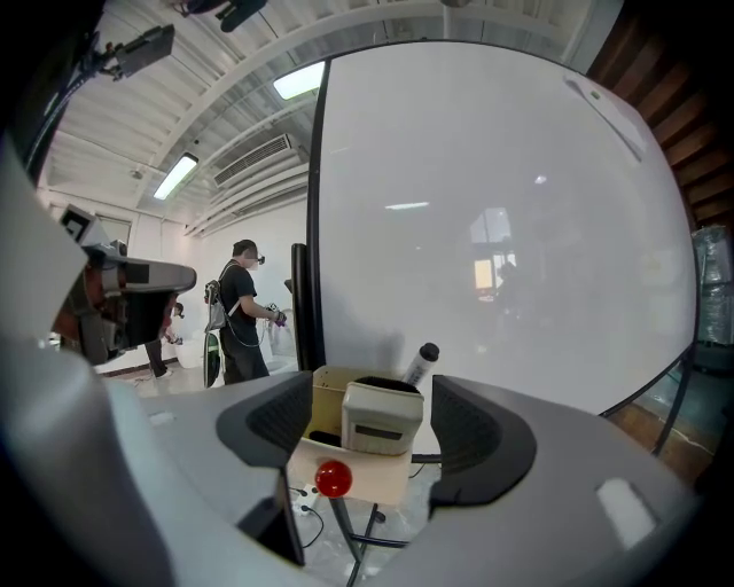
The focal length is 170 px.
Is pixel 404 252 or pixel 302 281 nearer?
pixel 404 252

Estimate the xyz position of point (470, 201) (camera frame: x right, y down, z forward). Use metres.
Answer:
(0.123, -0.109, 0.179)

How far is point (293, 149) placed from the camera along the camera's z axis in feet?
4.692

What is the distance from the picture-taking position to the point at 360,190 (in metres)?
0.210

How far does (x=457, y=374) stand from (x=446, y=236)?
0.165 meters

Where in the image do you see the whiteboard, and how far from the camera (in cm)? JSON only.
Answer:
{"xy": [492, 229], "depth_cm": 17.4}

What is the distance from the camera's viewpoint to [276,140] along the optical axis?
131.3 cm

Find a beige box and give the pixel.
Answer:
(383,417)

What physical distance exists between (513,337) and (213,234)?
4262mm

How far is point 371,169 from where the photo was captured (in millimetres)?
207

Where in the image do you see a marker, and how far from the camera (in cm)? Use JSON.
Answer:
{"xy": [419, 362], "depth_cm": 12.3}

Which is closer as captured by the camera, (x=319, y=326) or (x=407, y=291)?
(x=407, y=291)

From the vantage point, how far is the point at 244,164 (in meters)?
1.507

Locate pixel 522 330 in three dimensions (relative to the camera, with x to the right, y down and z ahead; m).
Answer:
(0.184, 0.047, 0.165)

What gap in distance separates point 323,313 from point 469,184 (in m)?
0.251

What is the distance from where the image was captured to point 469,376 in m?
0.181

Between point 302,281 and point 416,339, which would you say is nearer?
point 416,339

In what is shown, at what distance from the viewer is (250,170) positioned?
159.4 cm

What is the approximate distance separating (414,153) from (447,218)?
10.5 cm

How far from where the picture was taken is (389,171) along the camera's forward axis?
0.659 feet
